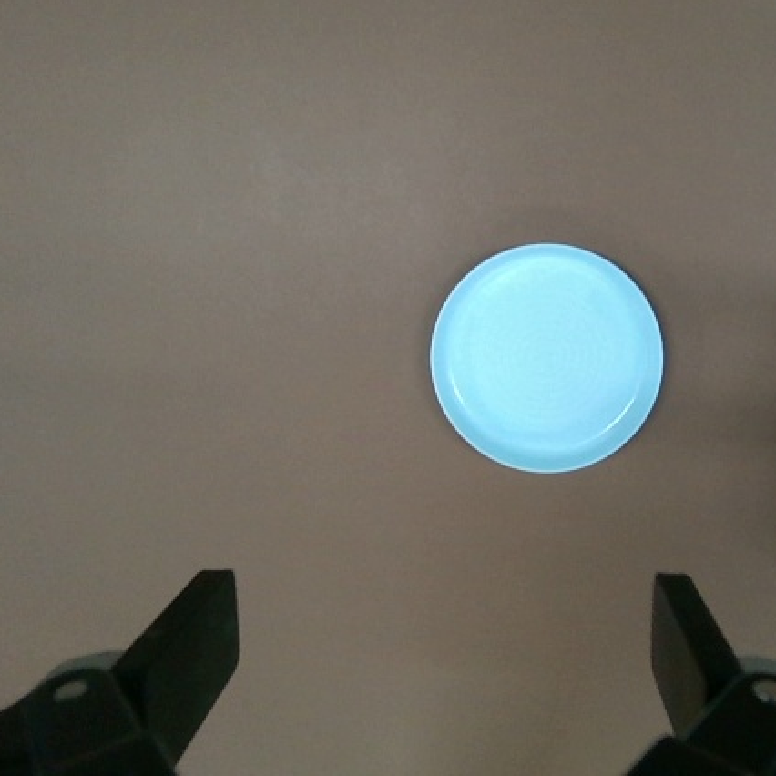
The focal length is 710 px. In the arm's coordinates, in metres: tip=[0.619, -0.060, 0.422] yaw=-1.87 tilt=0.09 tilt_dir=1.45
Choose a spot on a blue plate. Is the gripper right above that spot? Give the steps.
Blue plate: at (545, 348)
Going straight down, the gripper lands at: (524, 368)
Offset right in the image ≈ 0.017 m
Offset up in the image ≈ 0.015 m
Image right, in the arm's axes = (cos(yaw), sin(yaw)) = (cos(-1.87), sin(-1.87)) = (-0.295, -0.956)
Image up, in the arm's axes = (-sin(yaw), cos(yaw)) = (0.956, -0.295)
Move = offset right × image right + offset up × image up = 0.017 × (-0.295, -0.956) + 0.015 × (0.956, -0.295) = (0.009, -0.021) m
Goal = tip + move = (0.619, -0.060) + (0.009, -0.021) = (0.628, -0.081) m
Distance to move = √(0.009² + (-0.021)²) = 0.023 m
Lined up (within 0.02 m)? 0.023 ≥ 0.02, so no
